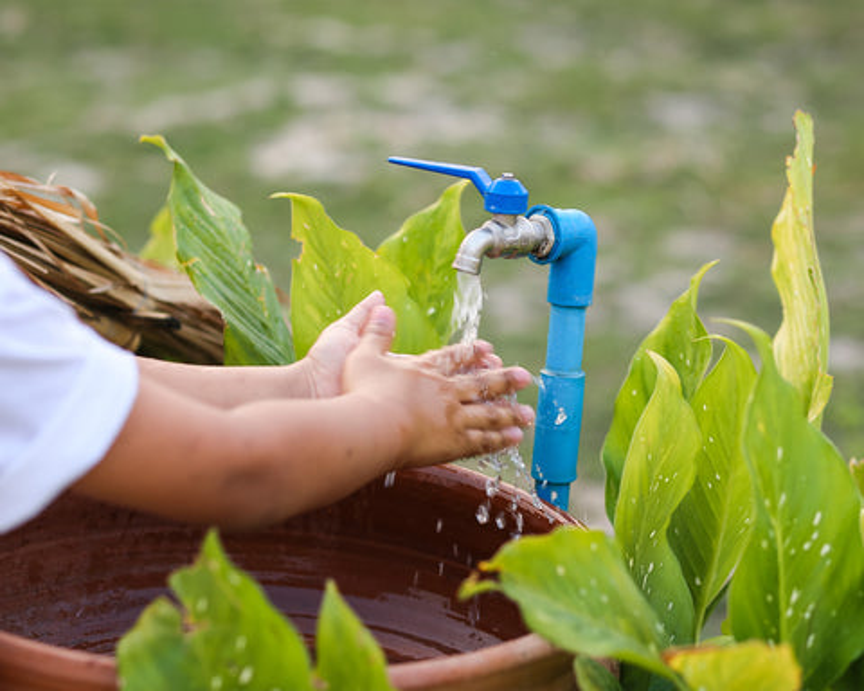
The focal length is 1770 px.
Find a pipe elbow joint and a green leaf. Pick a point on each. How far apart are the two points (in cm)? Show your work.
Pipe elbow joint: pixel (569, 256), depth ≈ 103.4 cm
Green leaf: pixel (800, 281), depth ≈ 103.7 cm
Gap in the image plane ≈ 13.6 cm
Depth gap = 103.7 - 103.4 = 0.3 cm
Distance = √(gap in the image plane² + depth gap²) = √(13.6² + 0.3²) = 13.6 cm
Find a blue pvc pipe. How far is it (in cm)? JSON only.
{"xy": [564, 351], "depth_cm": 104.2}
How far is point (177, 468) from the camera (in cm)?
83.3
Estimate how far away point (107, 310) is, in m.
1.131
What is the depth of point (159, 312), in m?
1.161
